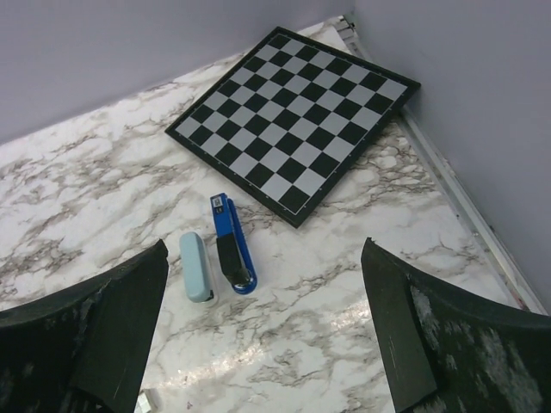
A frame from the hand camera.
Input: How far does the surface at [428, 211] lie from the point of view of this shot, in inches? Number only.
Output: 18.6
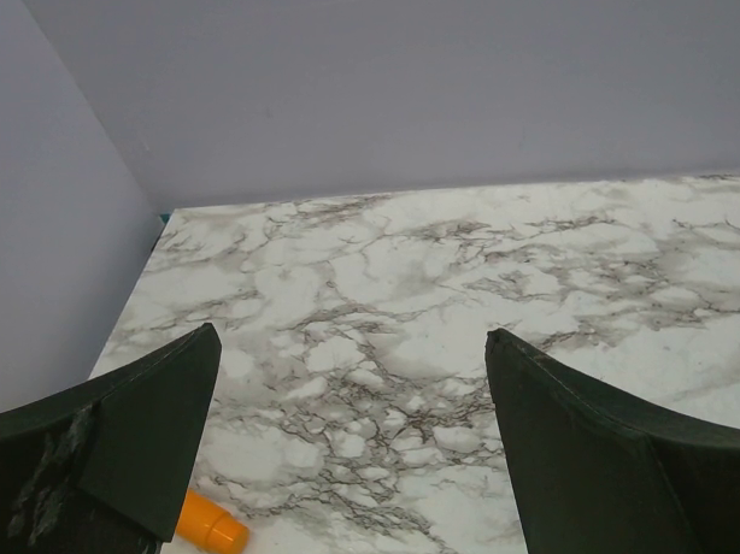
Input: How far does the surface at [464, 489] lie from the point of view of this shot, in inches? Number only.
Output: 14.6
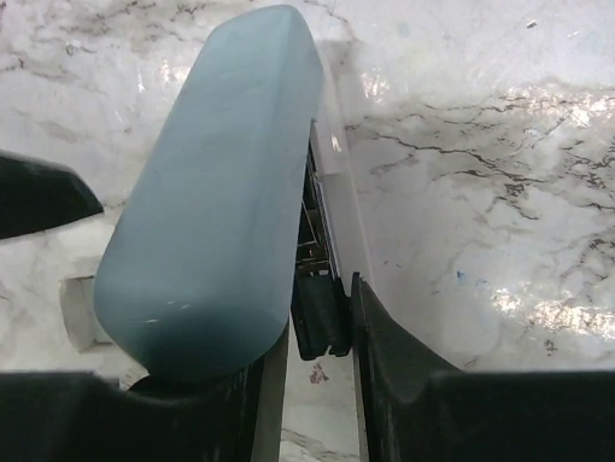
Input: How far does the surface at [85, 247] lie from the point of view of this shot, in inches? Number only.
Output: 7.9
